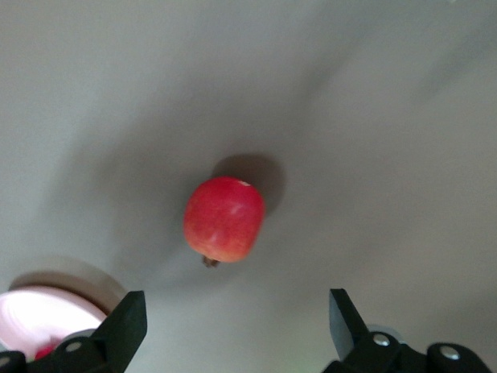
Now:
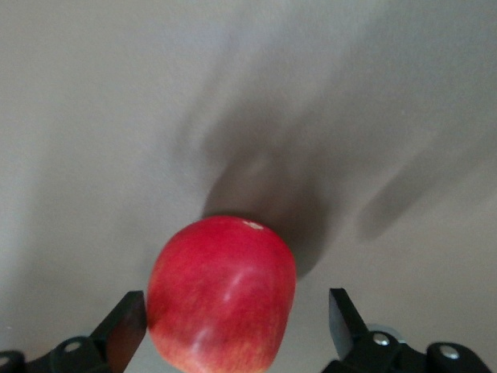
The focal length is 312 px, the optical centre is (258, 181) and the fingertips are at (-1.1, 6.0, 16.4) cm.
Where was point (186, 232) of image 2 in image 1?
[208, 184]
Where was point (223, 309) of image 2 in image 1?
[227, 222]
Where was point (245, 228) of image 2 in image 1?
[240, 185]
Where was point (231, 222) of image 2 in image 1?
[232, 181]
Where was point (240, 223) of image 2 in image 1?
[237, 182]
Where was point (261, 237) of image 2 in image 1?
[248, 190]
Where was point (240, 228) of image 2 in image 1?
[237, 185]
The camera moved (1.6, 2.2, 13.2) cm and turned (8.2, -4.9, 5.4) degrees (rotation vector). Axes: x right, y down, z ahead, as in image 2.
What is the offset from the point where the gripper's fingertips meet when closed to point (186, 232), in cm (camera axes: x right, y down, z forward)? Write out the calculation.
Match in image 1: (208, 184)
Lens distortion: small
Corrected for the turn = (208, 184) rotated by (-8.2, 4.9, -5.4) degrees = (237, 232)
Parallax in x = 237 − 186 = 51 px
Pixels from centre = 237 − 258 = -21 px
Depth = (focal length × move right − pixels from centre × move ahead) / parallax = (312 × 1.6 − (-21) × 13.2) / 51 = (499.2 − (-277.2)) / 51 = 776.4 / 51 = 15.2 cm
Right of the camera = (x − centre x) × depth / focal length = (186 − 258) × 15.2 / 312 = -3.5 cm
Down from the camera = (y − centre y) × depth / focal length = (232 − 181) × 15.2 / 312 = 2.5 cm
Offset = (right, down, depth) − fingertips = (-3.5, 2.5, 15.2) − (-1.1, 6.0, 16.4) = (-2.4, -3.5, -1.2) cm
Would the fingertips close on that exact spot? no
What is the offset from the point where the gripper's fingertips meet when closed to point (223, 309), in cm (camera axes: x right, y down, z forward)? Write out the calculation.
Match in image 1: (227, 222)
Lens distortion: small
Corrected for the turn = (227, 222) rotated by (-8.2, 4.9, -5.4) degrees = (259, 270)
Parallax in y = 270 − 309 = -39 px
Pixels from centre = 270 − 181 = 89 px
Depth = (focal length × move down − pixels from centre × move ahead) / parallax = (312 × 2.2 − 89 × 13.2) / (-39) = (686.4 − 1174.8) / (-39) = -488.4 / (-39) = 12.5 cm
Right of the camera = (x − centre x) × depth / focal length = (223 − 258) × 12.5 / 312 = -1.4 cm
Down from the camera = (y − centre y) × depth / focal length = (309 − 181) × 12.5 / 312 = 5.1 cm
Offset = (right, down, depth) − fingertips = (-1.4, 5.1, 12.5) − (-1.1, 6.0, 16.4) = (-0.3, -0.9, -3.9) cm
Would the fingertips close on that exact spot? maybe
